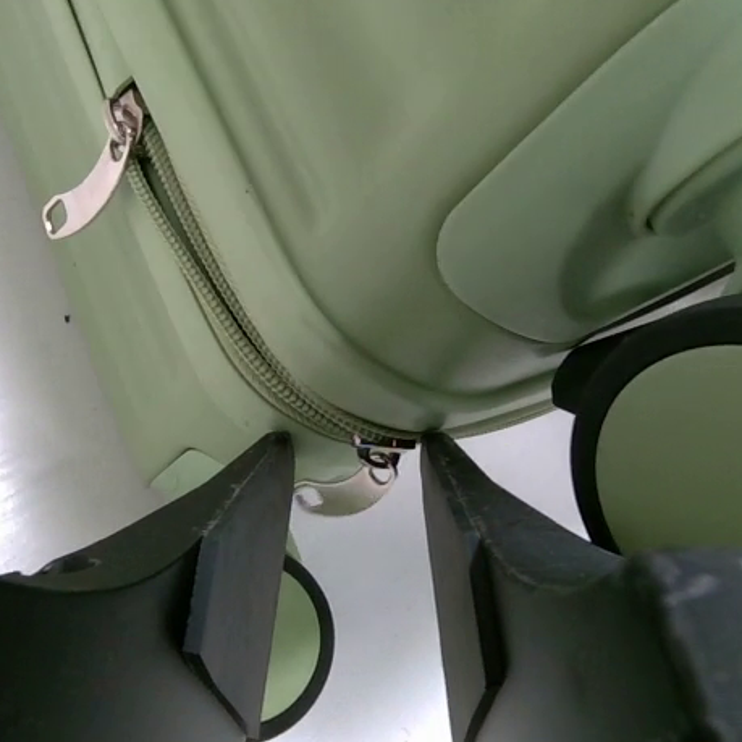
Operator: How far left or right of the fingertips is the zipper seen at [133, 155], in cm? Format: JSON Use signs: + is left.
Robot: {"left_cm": 5.6}
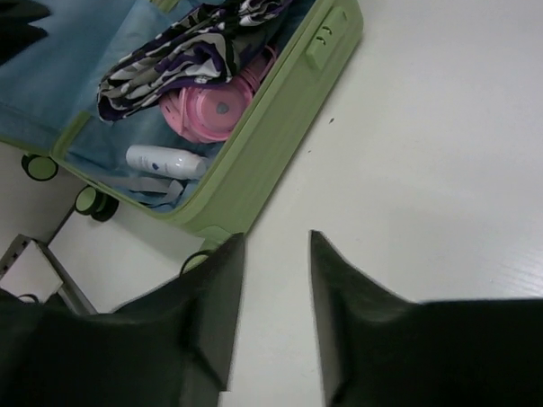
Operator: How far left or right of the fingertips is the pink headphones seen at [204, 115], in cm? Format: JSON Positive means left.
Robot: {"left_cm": 10.6}
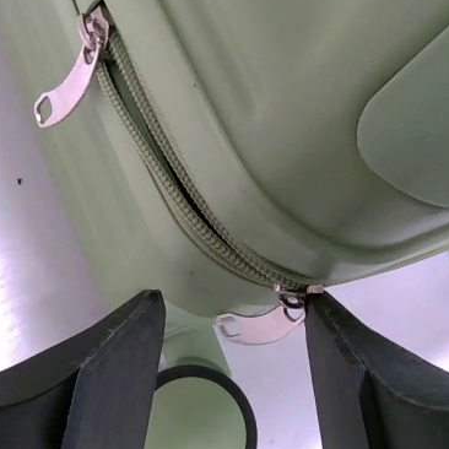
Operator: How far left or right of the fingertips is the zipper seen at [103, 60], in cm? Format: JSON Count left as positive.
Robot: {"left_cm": 3.9}
